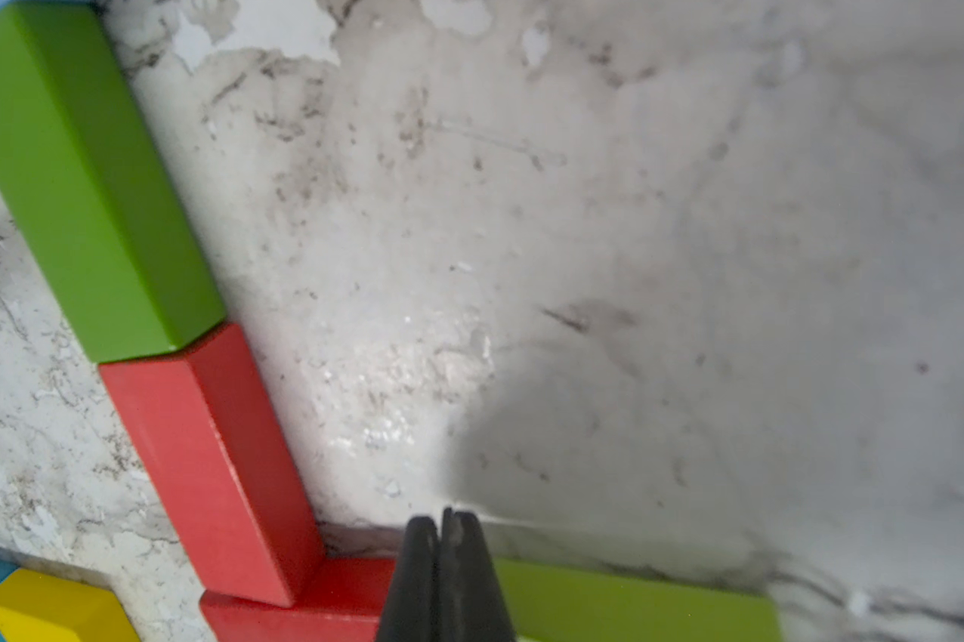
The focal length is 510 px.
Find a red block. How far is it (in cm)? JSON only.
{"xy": [190, 399], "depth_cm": 10.0}
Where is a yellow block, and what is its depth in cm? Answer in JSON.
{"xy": [64, 625], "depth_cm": 17.4}
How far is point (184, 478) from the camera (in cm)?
11.0
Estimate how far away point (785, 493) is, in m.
0.078
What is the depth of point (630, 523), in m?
0.091
